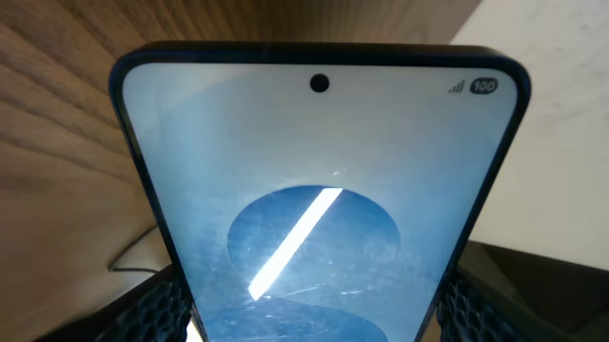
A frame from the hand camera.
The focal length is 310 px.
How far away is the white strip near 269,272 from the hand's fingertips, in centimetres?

~1.8 centimetres

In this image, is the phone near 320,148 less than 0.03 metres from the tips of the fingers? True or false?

false

